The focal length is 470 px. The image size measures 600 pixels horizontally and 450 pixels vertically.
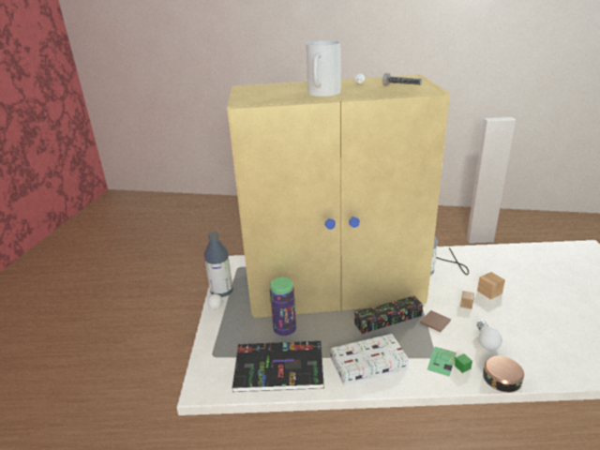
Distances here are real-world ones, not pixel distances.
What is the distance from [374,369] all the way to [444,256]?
59.1 cm

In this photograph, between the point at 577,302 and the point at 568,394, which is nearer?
the point at 568,394

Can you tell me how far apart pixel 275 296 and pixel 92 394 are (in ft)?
4.622

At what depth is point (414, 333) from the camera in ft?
4.053

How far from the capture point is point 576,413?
75.82 inches

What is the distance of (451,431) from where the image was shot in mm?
1878

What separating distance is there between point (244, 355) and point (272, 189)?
1.368 ft

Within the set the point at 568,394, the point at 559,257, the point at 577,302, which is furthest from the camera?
the point at 559,257

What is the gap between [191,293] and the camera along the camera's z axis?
108.29 inches

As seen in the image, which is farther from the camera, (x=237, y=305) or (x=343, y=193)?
(x=237, y=305)

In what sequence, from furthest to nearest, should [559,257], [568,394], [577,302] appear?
[559,257] > [577,302] > [568,394]

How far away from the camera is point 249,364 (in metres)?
1.147

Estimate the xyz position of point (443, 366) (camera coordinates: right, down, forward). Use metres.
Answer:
(0.344, 0.338, 1.132)

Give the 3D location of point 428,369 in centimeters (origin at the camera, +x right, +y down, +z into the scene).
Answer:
(30.6, 34.4, 112.3)

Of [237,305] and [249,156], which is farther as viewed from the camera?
[237,305]

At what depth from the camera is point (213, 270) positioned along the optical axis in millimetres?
1360

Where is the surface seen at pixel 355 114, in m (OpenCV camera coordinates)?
(0.125, -0.247, 1.059)

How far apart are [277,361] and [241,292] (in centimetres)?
32.2

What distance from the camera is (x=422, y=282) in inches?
51.14

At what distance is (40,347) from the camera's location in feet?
7.904

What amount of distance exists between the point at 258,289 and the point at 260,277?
0.037m

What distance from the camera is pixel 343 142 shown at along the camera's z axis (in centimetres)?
108.7

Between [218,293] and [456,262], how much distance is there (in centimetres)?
75.0
